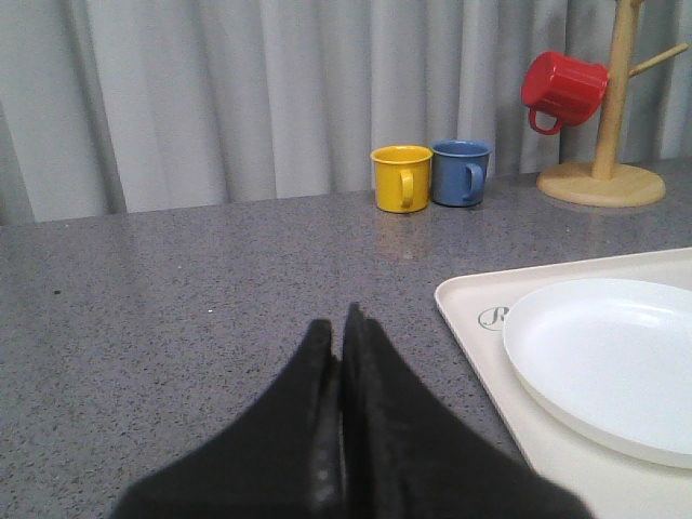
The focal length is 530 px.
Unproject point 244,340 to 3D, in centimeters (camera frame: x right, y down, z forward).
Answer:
(-8.2, 8.4, 42.7)

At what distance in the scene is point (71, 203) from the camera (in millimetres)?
695

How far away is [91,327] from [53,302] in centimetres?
7.4

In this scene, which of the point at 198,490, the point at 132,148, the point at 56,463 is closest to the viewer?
the point at 198,490

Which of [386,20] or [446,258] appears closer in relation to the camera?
[446,258]

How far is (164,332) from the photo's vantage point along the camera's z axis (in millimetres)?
444

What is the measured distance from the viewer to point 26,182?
673mm

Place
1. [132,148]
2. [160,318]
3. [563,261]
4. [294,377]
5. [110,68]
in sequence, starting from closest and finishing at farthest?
[294,377]
[160,318]
[563,261]
[110,68]
[132,148]

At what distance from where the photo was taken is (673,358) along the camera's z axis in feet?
1.22

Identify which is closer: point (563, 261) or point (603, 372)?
point (603, 372)

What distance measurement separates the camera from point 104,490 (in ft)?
0.99

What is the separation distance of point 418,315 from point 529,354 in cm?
9.7

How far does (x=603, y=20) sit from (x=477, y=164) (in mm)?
289

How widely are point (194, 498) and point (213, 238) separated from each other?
582mm

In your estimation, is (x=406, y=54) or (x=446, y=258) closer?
(x=446, y=258)

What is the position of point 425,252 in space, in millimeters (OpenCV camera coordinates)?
(83, 18, 559)

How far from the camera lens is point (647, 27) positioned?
0.73 m

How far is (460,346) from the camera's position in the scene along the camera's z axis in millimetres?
405

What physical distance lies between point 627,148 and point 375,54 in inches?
15.81

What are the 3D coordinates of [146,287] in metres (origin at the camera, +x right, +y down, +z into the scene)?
(-0.196, 0.050, 0.520)

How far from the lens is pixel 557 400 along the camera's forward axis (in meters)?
0.34

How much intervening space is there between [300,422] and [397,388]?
0.02m

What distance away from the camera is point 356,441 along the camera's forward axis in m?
0.09
